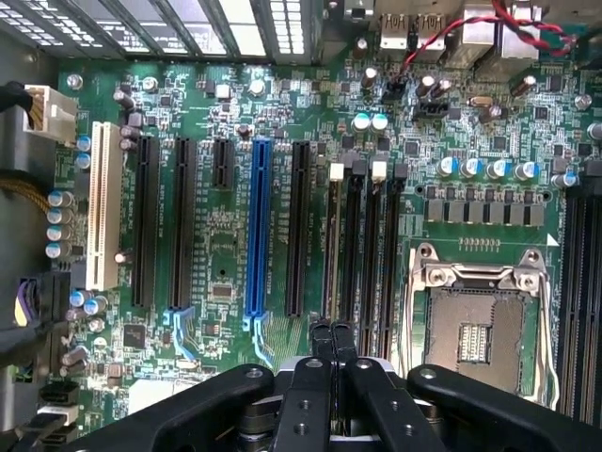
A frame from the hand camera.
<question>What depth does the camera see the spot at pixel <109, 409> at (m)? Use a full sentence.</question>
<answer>The distance between the lens and the spot at pixel <109, 409> is 0.203 m.</answer>
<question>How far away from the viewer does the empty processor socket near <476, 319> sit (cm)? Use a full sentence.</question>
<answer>The empty processor socket near <476, 319> appears at a camera distance of 19.3 cm.</answer>
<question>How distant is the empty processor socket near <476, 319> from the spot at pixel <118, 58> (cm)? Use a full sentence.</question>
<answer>The 3D distance between the spot at pixel <118, 58> and the empty processor socket near <476, 319> comes to 23.7 cm.</answer>
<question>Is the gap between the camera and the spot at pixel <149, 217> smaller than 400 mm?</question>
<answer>Yes.</answer>
